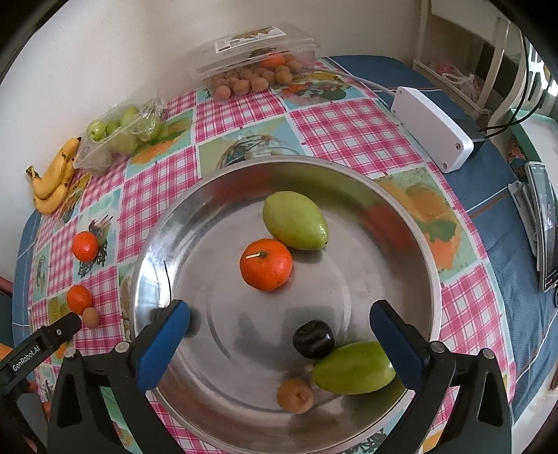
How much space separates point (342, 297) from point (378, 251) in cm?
4.6

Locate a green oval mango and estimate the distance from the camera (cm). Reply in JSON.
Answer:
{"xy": [354, 367], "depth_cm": 10.4}

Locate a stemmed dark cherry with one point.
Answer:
(166, 307)

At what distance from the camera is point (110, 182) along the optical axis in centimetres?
24.6

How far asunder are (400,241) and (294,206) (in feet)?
0.269

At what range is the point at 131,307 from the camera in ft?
0.451

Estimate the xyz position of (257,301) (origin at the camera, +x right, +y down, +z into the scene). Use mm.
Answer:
(-16, 48, 160)

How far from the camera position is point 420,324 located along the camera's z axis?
11.2 centimetres

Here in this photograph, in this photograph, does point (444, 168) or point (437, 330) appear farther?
point (444, 168)

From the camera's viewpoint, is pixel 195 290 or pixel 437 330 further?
pixel 195 290

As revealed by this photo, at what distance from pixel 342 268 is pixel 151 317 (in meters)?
0.161

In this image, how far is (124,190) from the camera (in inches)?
9.23

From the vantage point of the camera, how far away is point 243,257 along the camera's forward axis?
144 mm

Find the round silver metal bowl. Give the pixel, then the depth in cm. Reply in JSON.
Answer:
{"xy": [223, 175], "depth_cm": 16.9}

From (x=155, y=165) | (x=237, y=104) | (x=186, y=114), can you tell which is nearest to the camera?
(x=155, y=165)

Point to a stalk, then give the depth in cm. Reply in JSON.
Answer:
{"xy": [262, 254], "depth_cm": 14.1}

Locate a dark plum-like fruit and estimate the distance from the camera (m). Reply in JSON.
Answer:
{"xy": [313, 339], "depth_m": 0.124}

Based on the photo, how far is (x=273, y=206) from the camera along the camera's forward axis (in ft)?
0.496

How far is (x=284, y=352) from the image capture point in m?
0.142

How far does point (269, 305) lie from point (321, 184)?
104 mm

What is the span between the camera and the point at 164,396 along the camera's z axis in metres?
0.109

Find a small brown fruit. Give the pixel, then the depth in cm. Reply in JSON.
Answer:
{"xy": [295, 395], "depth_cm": 11.0}

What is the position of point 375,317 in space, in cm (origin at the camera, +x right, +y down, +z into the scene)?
(5.0, 4.0, 9.7)
